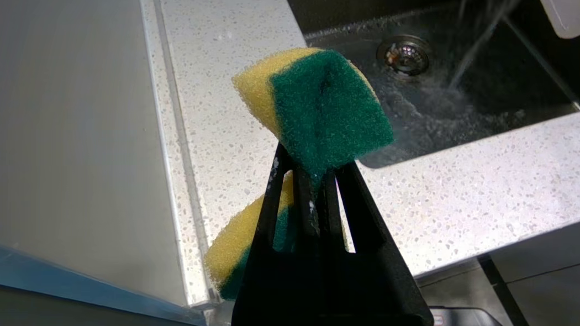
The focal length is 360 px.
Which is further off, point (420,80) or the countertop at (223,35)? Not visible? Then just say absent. point (420,80)
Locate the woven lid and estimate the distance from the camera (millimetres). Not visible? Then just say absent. absent
